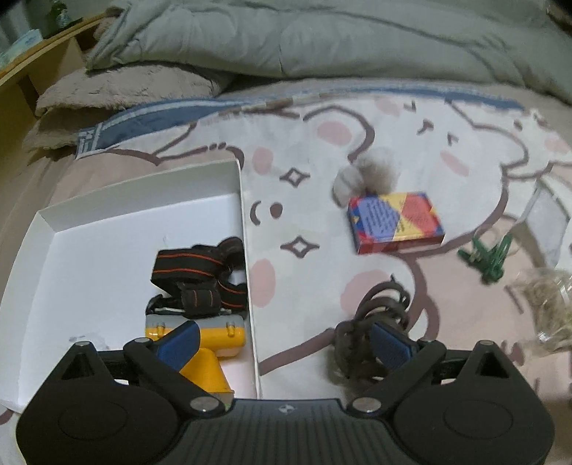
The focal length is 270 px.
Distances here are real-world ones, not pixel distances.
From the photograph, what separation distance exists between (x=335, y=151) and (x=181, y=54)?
0.39m

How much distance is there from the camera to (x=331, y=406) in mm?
57

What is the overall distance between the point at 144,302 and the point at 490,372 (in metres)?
0.28

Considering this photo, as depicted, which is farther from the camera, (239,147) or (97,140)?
(97,140)

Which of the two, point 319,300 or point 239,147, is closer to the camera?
point 319,300

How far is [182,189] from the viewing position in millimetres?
320

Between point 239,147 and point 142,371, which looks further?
point 239,147

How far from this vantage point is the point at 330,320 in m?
0.22

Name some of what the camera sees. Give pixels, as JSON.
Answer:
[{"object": "dark coiled cord", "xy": [378, 319]}]

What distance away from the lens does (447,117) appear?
362 mm

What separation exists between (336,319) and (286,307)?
4.6cm

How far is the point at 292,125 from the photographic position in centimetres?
37.9

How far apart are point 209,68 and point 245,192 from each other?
374 millimetres

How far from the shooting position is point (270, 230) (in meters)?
0.29

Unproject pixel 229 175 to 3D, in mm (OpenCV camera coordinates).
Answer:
(-67, -68, 318)

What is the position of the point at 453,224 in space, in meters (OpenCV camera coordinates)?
(0.183, -0.013, 0.262)

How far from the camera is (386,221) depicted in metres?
0.26

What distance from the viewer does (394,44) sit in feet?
1.56
